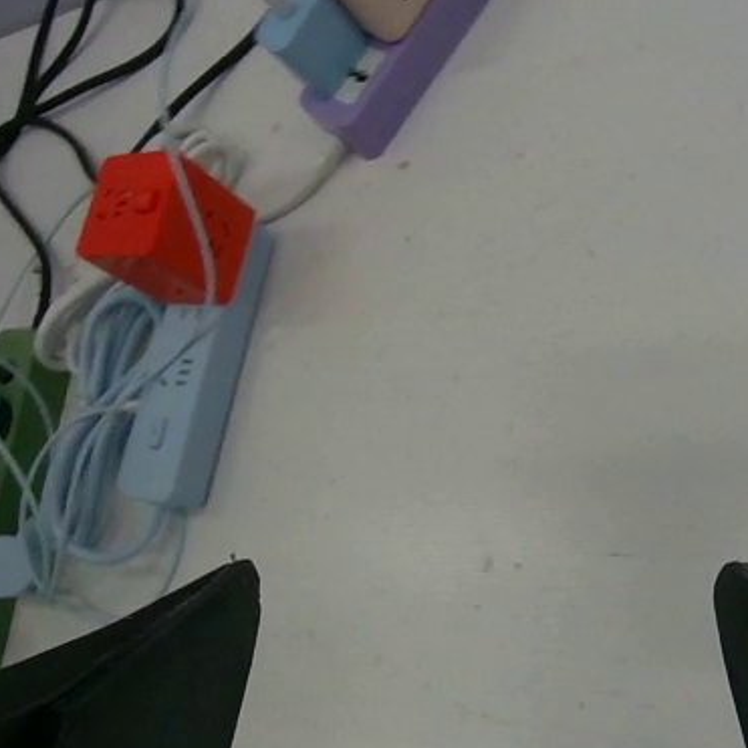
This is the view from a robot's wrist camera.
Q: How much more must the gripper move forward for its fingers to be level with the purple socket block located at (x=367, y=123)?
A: 34.8 cm
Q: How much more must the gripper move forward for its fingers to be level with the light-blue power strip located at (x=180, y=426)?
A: 22.0 cm
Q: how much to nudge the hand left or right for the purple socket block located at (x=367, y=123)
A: 6.8 cm to the left
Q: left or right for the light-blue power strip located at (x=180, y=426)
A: Left
